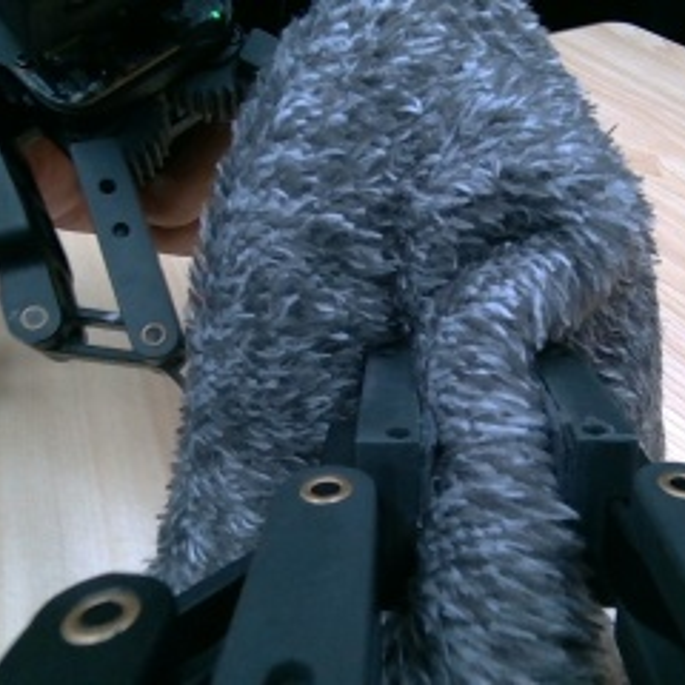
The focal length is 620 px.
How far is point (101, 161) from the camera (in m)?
0.13
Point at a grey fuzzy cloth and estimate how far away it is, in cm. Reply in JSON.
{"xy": [429, 218], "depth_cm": 8.8}
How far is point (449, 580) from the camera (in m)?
0.07
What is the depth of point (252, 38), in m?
0.14
